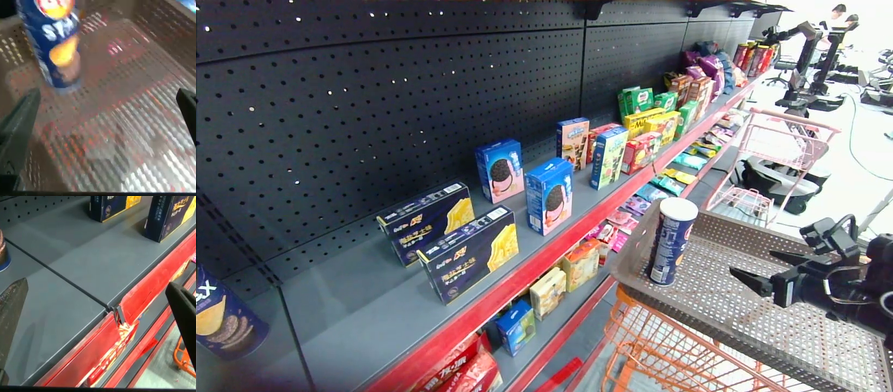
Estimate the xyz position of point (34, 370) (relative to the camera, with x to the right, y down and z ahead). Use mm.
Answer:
(-65, 77, 173)

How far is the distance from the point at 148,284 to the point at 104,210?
0.196m

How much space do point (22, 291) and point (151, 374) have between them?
1108 millimetres

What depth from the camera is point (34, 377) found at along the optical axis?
0.169 metres

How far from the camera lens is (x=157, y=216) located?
33.0cm

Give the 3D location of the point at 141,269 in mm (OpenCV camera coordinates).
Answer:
(70, -40, 294)

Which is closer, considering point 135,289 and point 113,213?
point 135,289

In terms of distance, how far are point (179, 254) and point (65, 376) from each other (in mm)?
300

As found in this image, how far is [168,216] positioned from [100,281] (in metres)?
0.179

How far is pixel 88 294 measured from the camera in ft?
0.812

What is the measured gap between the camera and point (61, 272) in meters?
0.273

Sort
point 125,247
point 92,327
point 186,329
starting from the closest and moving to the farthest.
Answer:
1. point 186,329
2. point 92,327
3. point 125,247

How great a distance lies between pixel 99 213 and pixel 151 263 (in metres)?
0.162

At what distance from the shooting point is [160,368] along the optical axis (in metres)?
1.082

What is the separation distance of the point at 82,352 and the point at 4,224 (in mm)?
296

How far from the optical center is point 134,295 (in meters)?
0.262

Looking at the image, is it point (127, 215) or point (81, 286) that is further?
point (127, 215)

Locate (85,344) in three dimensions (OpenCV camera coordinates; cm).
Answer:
(-1.5, 5.9, 20.5)

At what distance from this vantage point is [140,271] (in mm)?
290

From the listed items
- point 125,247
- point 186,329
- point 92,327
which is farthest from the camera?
point 125,247

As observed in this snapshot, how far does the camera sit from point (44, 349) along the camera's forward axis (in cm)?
18.9

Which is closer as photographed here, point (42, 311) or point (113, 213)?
point (42, 311)

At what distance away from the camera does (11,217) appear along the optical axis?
34.0 centimetres
